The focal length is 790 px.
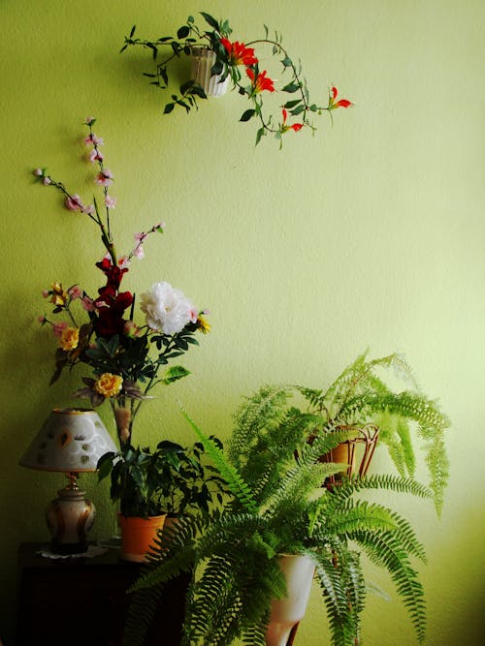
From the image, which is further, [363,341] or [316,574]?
[363,341]

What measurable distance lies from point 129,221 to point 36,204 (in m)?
0.29

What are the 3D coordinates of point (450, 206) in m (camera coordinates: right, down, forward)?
(0.76, -0.43, 2.91)

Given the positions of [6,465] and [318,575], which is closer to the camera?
[318,575]

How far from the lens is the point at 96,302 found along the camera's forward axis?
2332mm

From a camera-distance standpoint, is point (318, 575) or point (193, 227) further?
point (193, 227)

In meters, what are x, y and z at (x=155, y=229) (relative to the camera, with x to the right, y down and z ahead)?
(-0.28, -0.30, 2.53)

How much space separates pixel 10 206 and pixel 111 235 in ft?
1.03

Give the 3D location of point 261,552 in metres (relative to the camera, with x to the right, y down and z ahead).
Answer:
(0.05, 0.58, 2.00)

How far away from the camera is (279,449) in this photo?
2199 millimetres

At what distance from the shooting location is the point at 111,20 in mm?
2512

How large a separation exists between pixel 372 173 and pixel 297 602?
4.90ft

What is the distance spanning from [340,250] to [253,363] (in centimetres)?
51

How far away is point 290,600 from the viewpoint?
2094 mm

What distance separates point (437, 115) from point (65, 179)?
4.52 ft

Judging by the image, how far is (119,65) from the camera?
8.25 ft

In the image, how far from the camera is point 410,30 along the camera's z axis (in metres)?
2.87

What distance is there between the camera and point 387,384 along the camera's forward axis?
2791mm

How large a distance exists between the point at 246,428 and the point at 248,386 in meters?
0.31

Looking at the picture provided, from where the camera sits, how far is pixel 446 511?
2850mm

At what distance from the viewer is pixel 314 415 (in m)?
2.43
